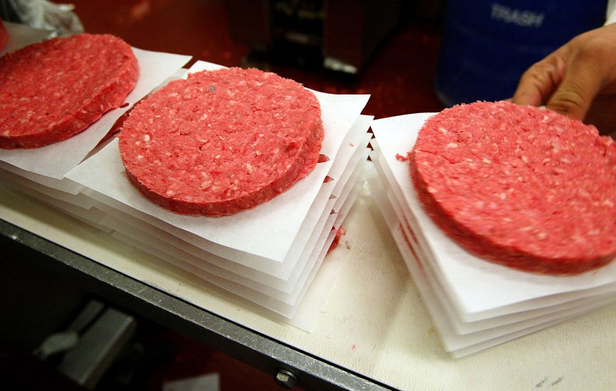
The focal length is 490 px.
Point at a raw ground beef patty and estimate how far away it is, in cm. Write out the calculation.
Location: (222, 140)
Edge pixels: (123, 159), (322, 122)
Span in the image = √((322 - 123)² + (159 - 122)²) = 202 px
Physical span ≈ 11.8 cm
Distance = focal length × physical span / span in the image = 490 × 11.8 / 202 = 28.6 cm
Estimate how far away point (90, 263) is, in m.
0.32
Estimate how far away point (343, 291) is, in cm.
29.3
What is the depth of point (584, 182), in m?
0.26
